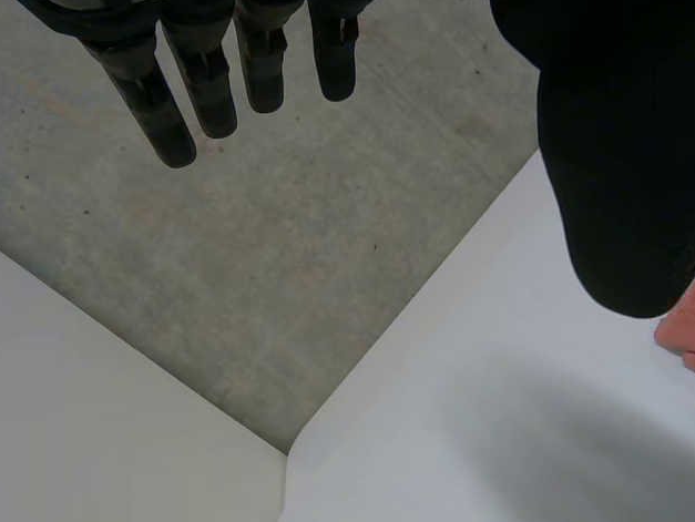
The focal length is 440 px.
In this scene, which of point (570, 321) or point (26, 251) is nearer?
point (570, 321)

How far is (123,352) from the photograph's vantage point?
2.085 feet

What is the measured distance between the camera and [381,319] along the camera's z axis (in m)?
0.706

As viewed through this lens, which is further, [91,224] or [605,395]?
[91,224]

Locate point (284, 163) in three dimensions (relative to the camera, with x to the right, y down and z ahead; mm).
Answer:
(-96, -148, 661)

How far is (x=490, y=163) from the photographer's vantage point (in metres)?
0.691

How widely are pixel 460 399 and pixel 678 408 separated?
0.188 metres

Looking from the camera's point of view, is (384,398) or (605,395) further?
(384,398)

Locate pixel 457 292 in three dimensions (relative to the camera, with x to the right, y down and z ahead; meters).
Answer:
(0.143, 0.041, 0.567)

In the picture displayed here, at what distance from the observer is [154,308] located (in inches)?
26.46

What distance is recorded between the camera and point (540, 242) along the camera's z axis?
471 millimetres

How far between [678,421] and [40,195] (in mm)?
768

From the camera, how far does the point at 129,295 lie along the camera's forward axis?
666mm

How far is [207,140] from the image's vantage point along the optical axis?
64.7cm

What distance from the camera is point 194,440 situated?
581 mm

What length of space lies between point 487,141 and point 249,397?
0.559m

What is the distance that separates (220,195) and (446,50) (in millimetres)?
409
